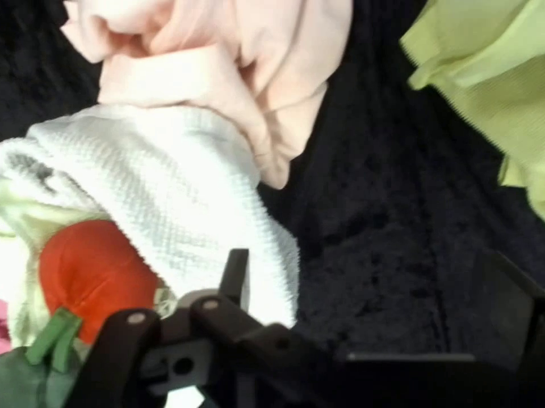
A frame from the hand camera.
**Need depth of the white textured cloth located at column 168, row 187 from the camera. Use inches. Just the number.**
10.3

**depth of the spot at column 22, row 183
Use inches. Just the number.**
10.7

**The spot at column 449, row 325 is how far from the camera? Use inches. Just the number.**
13.8

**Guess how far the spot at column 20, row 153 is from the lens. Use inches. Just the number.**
11.1

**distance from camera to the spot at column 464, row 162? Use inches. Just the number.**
11.6

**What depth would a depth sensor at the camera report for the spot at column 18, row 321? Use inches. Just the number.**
11.6

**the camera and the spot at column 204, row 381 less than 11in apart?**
yes

